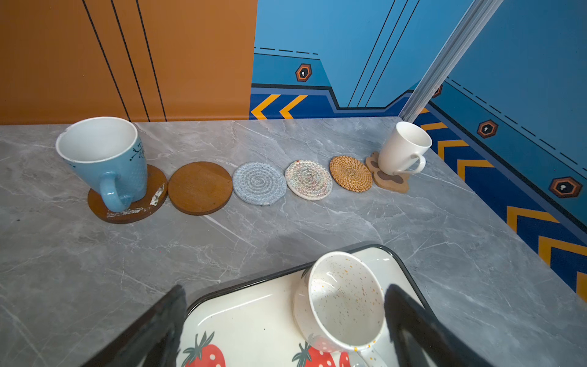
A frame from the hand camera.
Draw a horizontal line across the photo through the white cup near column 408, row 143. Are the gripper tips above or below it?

below

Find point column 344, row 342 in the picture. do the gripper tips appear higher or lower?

higher

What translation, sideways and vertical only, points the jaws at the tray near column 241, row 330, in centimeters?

left by 5.5cm / down by 19.1cm

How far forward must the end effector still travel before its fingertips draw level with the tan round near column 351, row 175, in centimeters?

~37.6cm

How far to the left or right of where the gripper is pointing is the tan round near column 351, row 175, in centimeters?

right by 16.0cm

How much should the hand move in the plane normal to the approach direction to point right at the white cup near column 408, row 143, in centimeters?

right by 26.2cm / down by 4.1cm

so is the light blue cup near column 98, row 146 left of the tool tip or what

yes

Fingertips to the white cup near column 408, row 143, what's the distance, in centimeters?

~44.1cm

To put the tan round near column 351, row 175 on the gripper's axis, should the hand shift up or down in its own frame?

down

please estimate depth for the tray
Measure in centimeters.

~26.2cm

